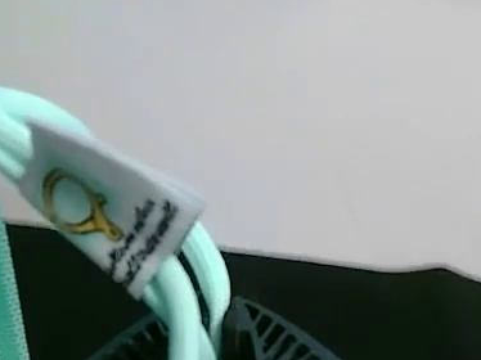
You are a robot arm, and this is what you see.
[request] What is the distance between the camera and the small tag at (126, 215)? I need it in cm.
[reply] That's 9.8 centimeters.
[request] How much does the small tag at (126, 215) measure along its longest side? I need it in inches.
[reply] Probably 1.2 inches.
